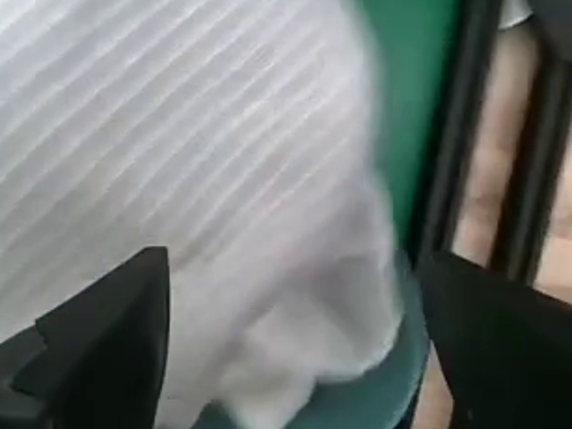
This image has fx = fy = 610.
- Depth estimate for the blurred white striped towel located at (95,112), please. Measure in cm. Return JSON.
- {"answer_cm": 17.2}
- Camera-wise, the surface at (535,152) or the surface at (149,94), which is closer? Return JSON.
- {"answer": "surface at (149,94)"}
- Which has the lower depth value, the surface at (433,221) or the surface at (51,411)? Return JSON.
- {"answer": "surface at (51,411)"}
